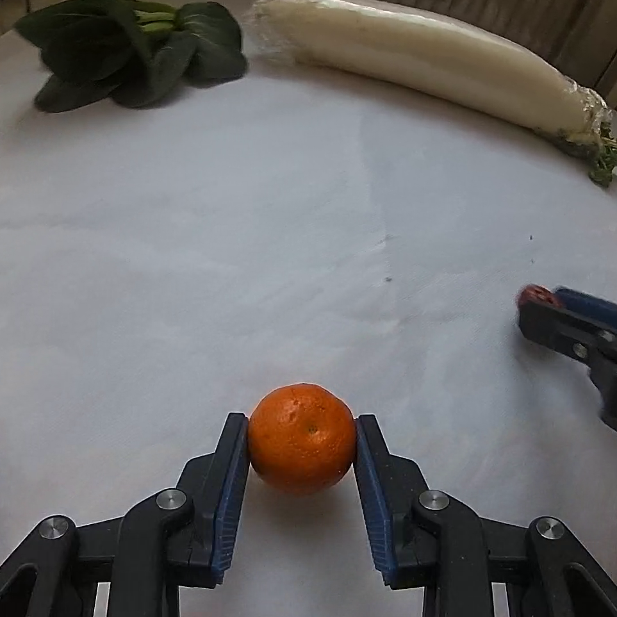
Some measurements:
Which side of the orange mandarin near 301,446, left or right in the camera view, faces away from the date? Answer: left
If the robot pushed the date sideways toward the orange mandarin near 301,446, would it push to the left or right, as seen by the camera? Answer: left
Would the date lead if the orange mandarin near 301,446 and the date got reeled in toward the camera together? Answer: no
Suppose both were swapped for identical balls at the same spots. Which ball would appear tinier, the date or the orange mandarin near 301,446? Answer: the date
